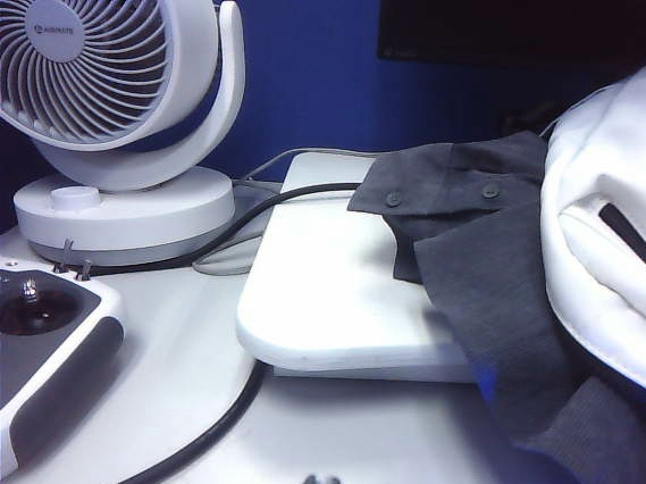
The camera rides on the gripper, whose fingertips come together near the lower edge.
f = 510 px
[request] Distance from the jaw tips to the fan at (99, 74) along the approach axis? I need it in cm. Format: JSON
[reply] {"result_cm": 38}
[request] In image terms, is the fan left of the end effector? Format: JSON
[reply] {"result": true}
